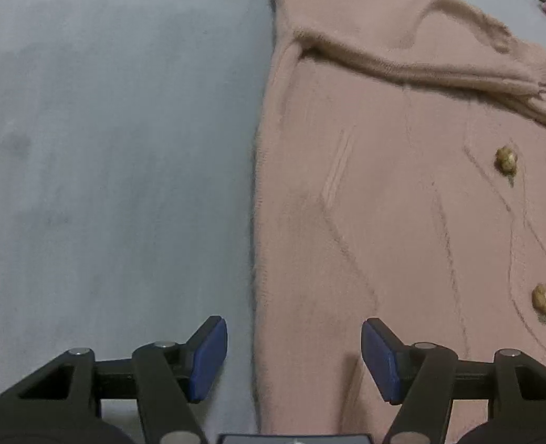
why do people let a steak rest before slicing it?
resting helps the meat hold on to more of its juices when it's cut.
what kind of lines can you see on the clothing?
thin raised seams and creases
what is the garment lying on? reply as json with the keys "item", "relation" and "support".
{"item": "garment", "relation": "on", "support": "blue-grey surface"}
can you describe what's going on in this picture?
a dusty pink-beige piece of clothing with a couple of small round button-like bits is spread out on a plain blue-grey surface. the black gripper with dark blue pads reaches in from the bottom, with its fingers open and nothing held between them.
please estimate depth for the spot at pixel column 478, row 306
0.210 m
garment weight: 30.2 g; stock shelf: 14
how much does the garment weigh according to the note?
the garment weighs 30.2 g.
